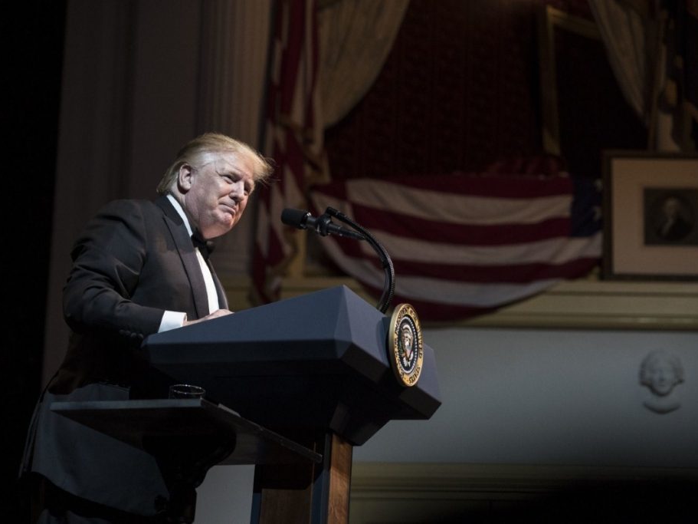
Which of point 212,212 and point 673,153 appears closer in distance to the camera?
point 212,212

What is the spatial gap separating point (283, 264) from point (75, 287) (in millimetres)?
6086

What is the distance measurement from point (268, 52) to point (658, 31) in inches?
79.2

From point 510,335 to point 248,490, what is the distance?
145cm

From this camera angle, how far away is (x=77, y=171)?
11.4m

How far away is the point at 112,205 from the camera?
4680 millimetres

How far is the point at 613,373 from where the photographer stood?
9.95m

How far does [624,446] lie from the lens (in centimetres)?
976

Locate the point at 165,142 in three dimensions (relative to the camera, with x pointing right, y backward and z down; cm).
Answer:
(-95, -1122, -62)

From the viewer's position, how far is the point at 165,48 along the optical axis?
1145 cm

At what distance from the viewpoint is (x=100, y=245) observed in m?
4.45

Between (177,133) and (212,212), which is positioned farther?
(177,133)

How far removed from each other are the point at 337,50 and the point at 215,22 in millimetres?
720

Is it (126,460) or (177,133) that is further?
(177,133)

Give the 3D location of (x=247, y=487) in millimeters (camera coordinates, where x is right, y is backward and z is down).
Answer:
(-462, -9805, 1022)

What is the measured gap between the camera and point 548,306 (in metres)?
10.2

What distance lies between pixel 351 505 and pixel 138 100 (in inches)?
110

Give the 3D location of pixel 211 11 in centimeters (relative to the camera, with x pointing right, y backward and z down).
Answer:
(-72, -1125, -130)

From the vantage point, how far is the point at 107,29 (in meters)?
11.7

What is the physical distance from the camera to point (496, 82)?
11.7 m

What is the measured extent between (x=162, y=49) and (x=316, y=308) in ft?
25.8
